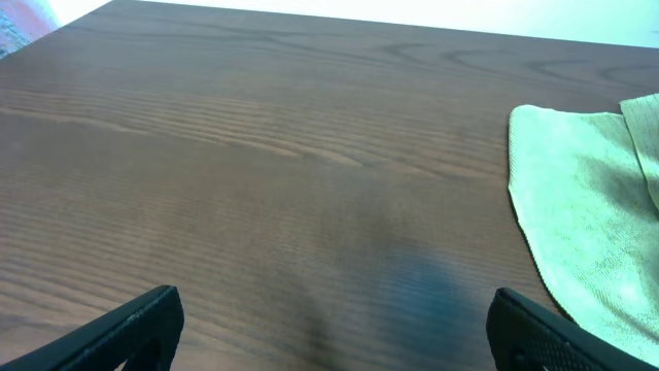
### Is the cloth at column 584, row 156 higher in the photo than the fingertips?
yes

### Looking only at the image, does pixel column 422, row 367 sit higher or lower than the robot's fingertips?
lower

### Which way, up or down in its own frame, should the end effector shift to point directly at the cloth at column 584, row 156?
down

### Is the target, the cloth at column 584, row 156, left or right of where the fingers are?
right

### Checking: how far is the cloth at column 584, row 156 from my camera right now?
approximately 13.0 inches

